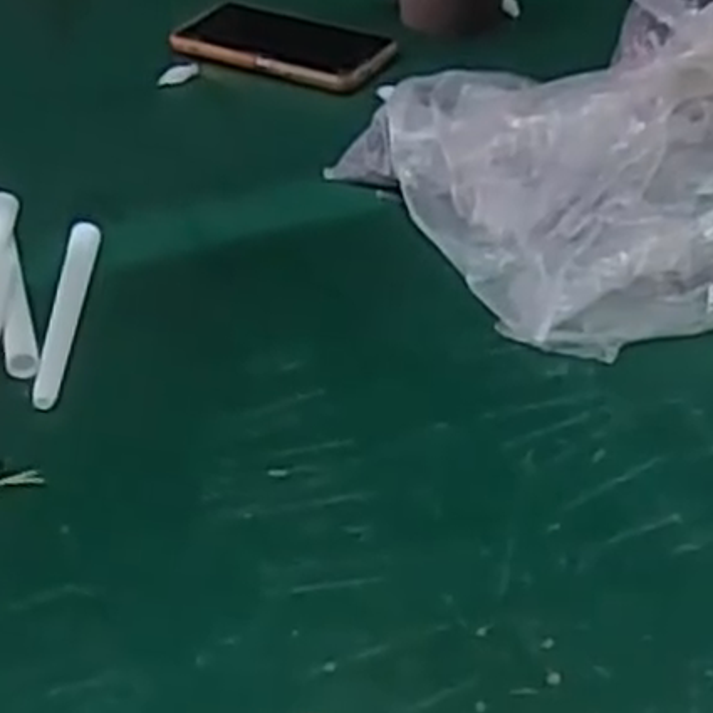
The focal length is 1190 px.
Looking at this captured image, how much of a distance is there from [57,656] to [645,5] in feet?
1.74

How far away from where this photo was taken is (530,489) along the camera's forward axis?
549mm

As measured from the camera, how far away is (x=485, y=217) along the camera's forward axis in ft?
2.32

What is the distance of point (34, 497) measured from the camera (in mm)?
567

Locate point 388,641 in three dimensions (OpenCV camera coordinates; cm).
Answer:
(1.3, 11.8, 48.6)

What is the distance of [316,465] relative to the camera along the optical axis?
0.57 m

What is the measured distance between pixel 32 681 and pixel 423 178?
15.63 inches

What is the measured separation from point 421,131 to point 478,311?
0.16 m

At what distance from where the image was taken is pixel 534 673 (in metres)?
0.47

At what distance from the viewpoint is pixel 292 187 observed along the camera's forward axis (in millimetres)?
786

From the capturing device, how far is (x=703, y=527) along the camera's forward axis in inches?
20.75

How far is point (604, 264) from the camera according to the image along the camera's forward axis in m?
0.64

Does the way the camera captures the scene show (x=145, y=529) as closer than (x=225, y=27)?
Yes

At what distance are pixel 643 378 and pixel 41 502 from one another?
1.013 ft

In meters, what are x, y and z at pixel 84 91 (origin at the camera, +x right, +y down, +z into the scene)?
(-0.201, -0.196, 0.887)

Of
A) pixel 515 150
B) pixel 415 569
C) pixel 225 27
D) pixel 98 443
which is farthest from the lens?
pixel 225 27

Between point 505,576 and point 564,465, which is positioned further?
point 564,465

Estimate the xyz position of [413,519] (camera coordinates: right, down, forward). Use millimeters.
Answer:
(26, 74, 540)

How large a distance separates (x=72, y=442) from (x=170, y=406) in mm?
51

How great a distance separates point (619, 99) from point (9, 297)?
37.2 cm

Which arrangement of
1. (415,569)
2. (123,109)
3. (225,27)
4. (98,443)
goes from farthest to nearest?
(225,27) → (123,109) → (98,443) → (415,569)

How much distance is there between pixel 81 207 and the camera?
0.75 m

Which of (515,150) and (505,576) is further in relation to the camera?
(515,150)
